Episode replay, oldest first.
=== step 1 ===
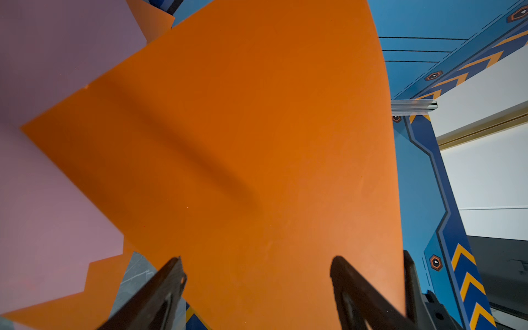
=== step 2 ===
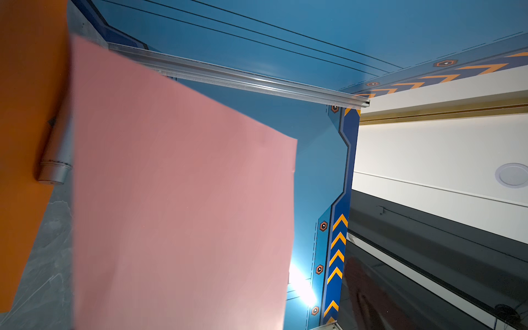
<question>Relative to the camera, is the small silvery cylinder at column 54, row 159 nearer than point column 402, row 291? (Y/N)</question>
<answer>Y</answer>
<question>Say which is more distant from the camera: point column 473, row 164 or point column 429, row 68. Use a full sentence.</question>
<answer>Comparing point column 429, row 68 and point column 473, row 164, the more distant object is point column 473, row 164.</answer>
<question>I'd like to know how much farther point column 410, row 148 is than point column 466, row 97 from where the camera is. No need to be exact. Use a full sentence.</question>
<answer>Along the optical axis, point column 410, row 148 is offset behind point column 466, row 97 by 0.32m.</answer>
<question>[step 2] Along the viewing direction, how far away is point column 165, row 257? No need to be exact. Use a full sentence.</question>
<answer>Point column 165, row 257 sits 0.13m from the camera.</answer>
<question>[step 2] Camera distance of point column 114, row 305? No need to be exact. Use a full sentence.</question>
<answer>The depth at point column 114, row 305 is 0.11m.</answer>
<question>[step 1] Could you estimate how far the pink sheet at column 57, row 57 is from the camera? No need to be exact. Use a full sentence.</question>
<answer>The estimated depth of the pink sheet at column 57, row 57 from the camera is 0.15m.</answer>
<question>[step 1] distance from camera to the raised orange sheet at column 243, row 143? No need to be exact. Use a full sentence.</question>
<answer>The raised orange sheet at column 243, row 143 sits 0.15m from the camera.</answer>
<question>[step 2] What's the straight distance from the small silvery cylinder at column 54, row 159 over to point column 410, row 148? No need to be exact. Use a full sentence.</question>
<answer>Measured in 3D, the distance from the small silvery cylinder at column 54, row 159 to point column 410, row 148 is 2.12m.</answer>
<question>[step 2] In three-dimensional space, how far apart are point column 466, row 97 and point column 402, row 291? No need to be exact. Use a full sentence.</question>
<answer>Going straight from point column 466, row 97 to point column 402, row 291 covers 2.07m.</answer>
